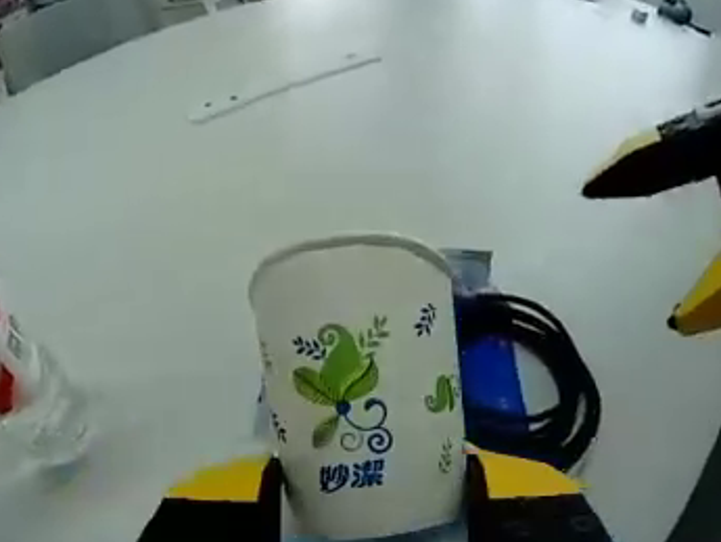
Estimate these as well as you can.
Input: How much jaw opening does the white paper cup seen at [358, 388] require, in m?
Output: Looks like 0.053 metres.
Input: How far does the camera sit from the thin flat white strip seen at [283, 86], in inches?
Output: That's 20.6 inches.
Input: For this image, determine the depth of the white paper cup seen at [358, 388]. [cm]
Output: It's 10.3 centimetres away.
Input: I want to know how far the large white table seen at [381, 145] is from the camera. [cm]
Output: I'd say 41.6 centimetres.
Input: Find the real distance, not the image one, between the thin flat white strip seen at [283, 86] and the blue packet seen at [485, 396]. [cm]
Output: About 46.4 centimetres.
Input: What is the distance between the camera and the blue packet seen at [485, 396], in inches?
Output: Somewhere near 8.3 inches.
